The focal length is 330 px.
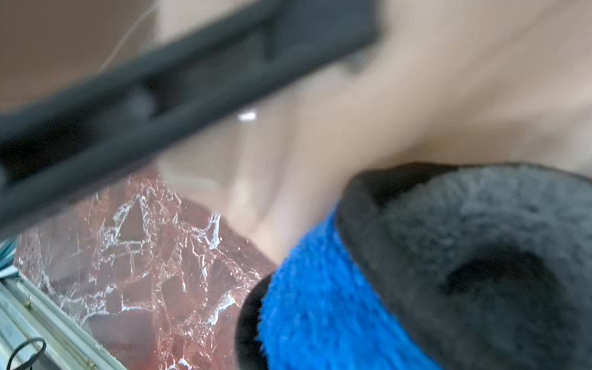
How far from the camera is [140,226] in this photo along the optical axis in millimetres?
313

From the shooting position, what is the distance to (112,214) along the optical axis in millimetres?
345

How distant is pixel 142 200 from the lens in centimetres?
31.6

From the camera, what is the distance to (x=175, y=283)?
27.5cm

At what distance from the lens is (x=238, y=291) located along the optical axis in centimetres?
23.5

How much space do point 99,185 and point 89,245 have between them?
37.4 cm

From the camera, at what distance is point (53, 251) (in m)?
0.415

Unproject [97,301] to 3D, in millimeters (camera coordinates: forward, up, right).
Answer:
(341, -109, -197)

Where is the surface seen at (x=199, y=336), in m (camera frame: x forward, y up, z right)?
(0.251, -0.106, -0.071)

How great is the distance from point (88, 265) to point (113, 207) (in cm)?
7.0

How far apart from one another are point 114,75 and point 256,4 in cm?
2.2

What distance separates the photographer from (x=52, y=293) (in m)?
0.402

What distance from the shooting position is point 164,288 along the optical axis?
0.282 metres

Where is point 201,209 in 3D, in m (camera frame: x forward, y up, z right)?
(0.267, -0.018, -0.074)

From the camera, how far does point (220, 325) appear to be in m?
0.241
